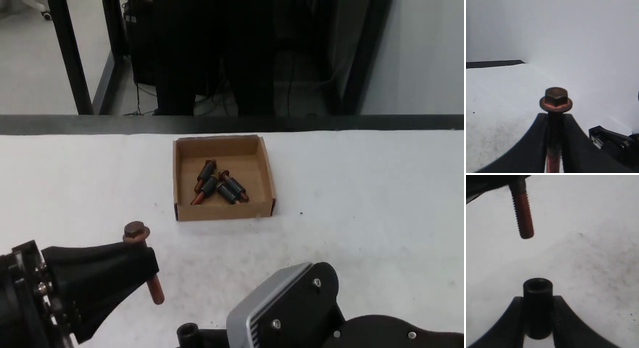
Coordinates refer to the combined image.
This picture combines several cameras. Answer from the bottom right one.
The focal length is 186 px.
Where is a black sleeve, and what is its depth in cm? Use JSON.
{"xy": [538, 306], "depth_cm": 10.7}
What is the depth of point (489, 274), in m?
0.385
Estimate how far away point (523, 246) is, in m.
0.416
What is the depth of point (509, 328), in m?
0.080
